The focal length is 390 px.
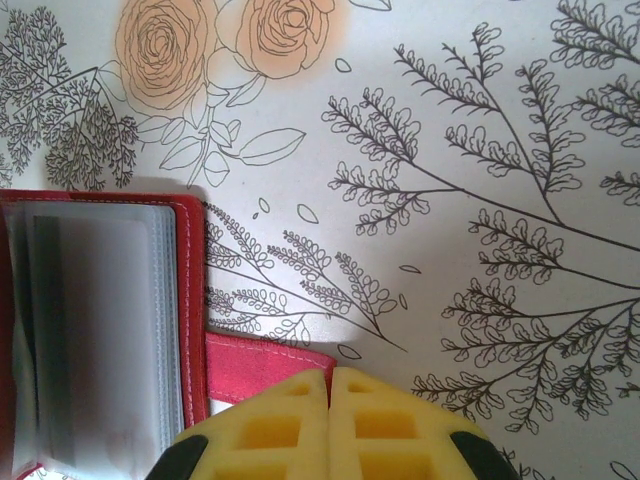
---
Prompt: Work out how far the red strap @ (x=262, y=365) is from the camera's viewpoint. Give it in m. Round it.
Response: 0.11 m

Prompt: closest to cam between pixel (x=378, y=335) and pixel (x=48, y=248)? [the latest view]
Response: pixel (x=378, y=335)

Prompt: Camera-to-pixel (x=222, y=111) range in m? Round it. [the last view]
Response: 0.11 m

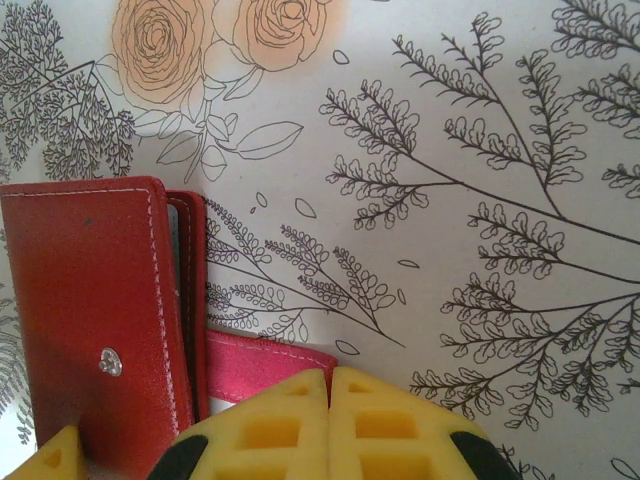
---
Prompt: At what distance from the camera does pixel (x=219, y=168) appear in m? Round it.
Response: 0.11 m

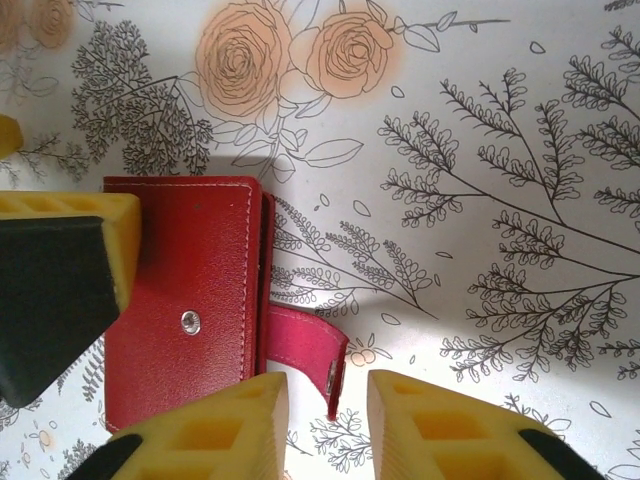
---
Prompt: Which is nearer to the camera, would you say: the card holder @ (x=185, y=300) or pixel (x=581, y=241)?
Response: pixel (x=581, y=241)

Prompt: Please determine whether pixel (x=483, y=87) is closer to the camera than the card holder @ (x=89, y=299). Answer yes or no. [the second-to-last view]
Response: yes

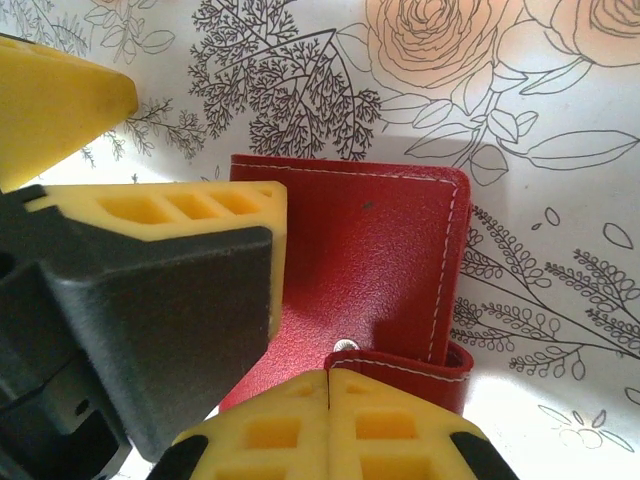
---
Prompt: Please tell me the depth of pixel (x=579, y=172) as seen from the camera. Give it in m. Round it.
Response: 0.09 m

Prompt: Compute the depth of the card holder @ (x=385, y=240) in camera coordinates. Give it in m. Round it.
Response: 0.10 m

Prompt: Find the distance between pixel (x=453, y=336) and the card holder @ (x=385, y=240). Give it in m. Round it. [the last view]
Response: 0.03 m

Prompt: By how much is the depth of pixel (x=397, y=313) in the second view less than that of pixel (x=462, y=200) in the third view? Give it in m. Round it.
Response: 0.02 m

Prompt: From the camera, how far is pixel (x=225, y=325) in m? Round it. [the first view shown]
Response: 0.12 m

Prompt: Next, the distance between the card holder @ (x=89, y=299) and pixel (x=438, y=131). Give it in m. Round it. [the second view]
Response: 0.11 m

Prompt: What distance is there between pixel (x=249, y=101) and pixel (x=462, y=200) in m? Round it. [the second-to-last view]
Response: 0.08 m

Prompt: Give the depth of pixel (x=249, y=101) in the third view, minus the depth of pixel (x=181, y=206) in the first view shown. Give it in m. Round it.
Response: 0.03 m

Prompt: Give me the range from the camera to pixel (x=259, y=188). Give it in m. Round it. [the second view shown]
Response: 0.10 m

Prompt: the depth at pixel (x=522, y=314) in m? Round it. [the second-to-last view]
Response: 0.11 m

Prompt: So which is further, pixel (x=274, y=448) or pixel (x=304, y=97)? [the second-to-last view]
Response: pixel (x=304, y=97)

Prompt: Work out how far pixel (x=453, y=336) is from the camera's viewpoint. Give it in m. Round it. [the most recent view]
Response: 0.11 m

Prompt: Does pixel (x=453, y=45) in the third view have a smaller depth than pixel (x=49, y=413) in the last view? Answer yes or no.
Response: no

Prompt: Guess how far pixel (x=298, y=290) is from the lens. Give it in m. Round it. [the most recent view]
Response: 0.12 m

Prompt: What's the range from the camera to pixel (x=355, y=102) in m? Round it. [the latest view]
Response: 0.11 m

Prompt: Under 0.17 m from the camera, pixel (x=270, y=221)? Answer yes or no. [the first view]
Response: yes

